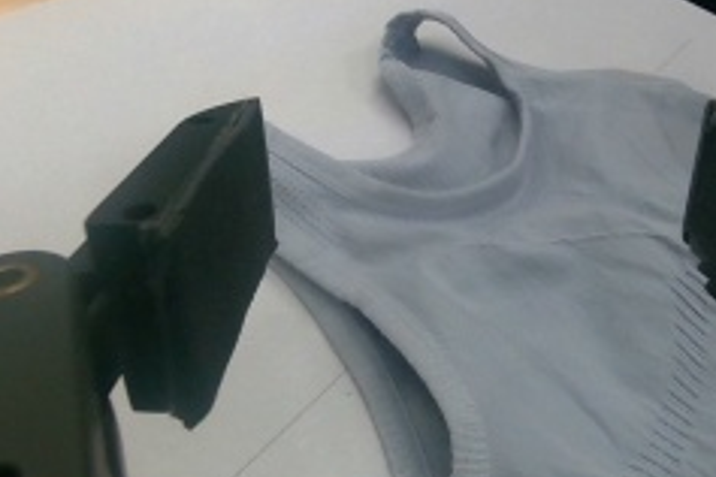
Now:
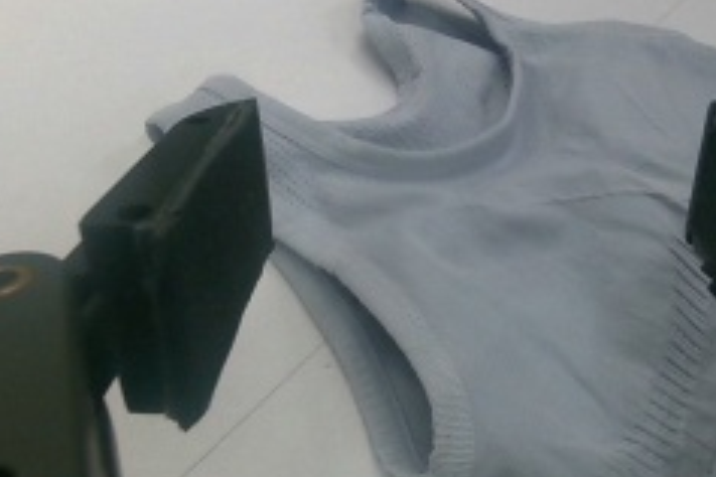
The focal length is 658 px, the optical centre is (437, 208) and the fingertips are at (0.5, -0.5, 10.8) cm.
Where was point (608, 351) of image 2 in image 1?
[615, 384]
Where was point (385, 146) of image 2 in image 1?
[402, 186]
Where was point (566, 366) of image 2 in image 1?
[575, 397]
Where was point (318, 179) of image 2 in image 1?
[340, 217]
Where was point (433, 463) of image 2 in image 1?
out of view
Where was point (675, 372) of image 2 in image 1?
[677, 405]
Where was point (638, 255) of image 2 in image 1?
[642, 293]
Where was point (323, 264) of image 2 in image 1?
[345, 297]
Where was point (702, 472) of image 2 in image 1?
out of view
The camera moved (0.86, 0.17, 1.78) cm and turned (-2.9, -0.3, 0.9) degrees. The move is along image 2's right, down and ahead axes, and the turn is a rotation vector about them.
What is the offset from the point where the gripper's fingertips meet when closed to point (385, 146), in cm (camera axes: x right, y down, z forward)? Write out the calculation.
Match in image 1: (402, 186)
Lens distortion: small
With the camera's turn undone = (402, 186) rotated by (2.9, 0.3, -0.9) degrees = (405, 153)
Parallax in x = 405 − 385 = 20 px
Pixels from centre = 405 − 437 = -32 px
Depth = (focal length × move right − pixels from centre × move ahead) / parallax = (658 × 0.86 − (-32) × 1.78) / 20 = (565.88 − (-56.96)) / 20 = 622.84 / 20 = 31.1 cm
Right of the camera = (x − centre x) × depth / focal length = (385 − 437) × 31.1 / 658 = -2.5 cm
Down from the camera = (y − centre y) × depth / focal length = (146 − 208) × 31.1 / 658 = -2.9 cm
From the fingertips = (right, down, depth) − fingertips = (-2.5, -2.9, 31.1) − (0.5, -0.5, 10.8) = (-3.0, -2.4, 20.3) cm
Between the fingers? no
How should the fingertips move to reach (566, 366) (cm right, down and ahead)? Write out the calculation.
Match in image 1: (575, 397)
Lens distortion: small, but the parallax is too slight for a reliable depth
Depth ≈ 25.9 cm
Right of the camera = (x − centre x) × depth / focal length = (566 − 437) × 25.9 / 658 = 5.1 cm
Down from the camera = (y − centre y) × depth / focal length = (366 − 208) × 25.9 / 658 = 6.2 cm
From the fingertips = (right, down, depth) − fingertips = (5.1, 6.2, 25.9) − (0.5, -0.5, 10.8) = (4.6, 6.7, 15.1) cm
Between the fingers? no
